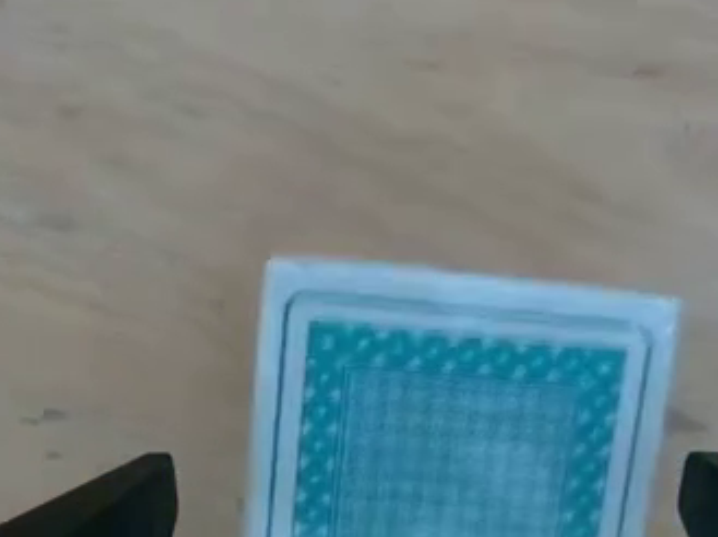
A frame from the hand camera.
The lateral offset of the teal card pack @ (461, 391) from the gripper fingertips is 6 mm to the right.
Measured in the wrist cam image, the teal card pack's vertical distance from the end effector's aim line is 9 mm up.
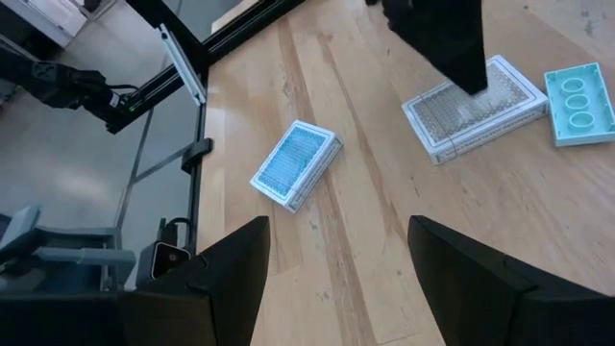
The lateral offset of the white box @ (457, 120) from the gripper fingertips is 110 mm to the right.
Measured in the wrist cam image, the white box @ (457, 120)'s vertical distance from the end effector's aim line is 9 mm up.
